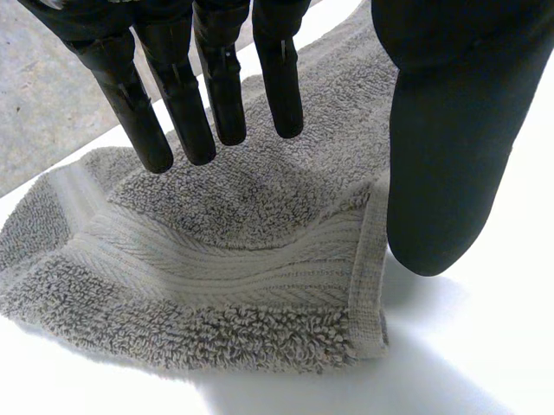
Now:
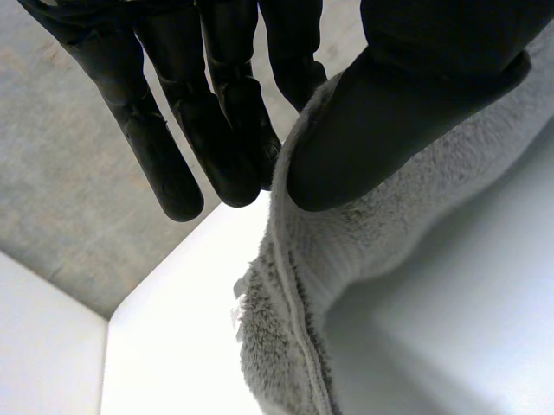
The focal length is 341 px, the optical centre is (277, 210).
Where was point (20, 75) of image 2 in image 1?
out of view
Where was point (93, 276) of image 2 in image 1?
out of view
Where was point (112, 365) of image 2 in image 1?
out of view
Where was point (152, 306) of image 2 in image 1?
out of view
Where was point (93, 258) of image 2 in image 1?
out of view
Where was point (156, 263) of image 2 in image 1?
out of view
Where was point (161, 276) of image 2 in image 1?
out of view
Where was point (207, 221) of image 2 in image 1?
[30, 183]
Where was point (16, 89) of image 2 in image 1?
out of view
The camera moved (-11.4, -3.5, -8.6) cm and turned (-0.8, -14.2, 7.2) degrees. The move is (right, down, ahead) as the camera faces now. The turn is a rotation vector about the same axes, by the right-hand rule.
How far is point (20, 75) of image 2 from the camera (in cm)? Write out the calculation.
Same point in image 1: out of view, so can't triangulate
Estimated depth ≈ 57.0 cm
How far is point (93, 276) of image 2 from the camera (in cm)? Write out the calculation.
Same point in image 1: out of view, so can't triangulate
Estimated depth ≈ 68.6 cm
